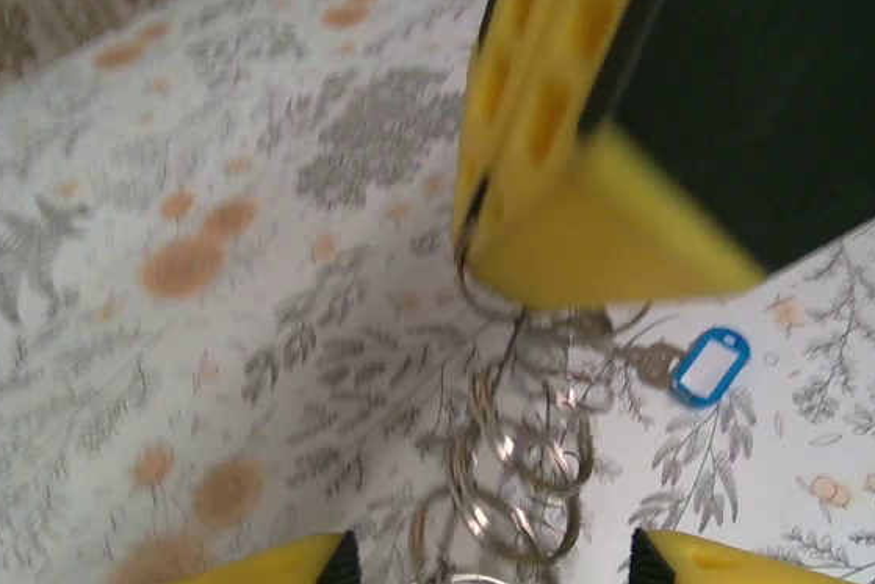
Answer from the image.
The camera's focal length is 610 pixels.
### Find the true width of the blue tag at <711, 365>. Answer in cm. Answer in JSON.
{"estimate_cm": 2.3}

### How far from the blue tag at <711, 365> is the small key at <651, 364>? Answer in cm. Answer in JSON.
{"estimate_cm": 2.6}

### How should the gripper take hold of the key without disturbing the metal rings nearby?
Grasp it by its attached tag.

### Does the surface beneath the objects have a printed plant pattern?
Yes, it does.

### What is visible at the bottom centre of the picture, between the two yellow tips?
There are several shiny, curved metal rings or coils.

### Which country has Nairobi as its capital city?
Kenya.

